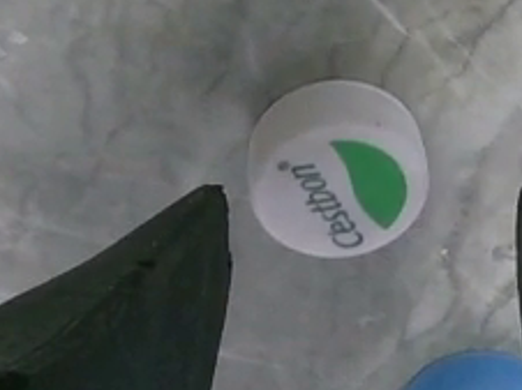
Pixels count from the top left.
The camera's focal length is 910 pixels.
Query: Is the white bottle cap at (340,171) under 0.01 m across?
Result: no
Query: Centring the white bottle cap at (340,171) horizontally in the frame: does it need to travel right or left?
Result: left
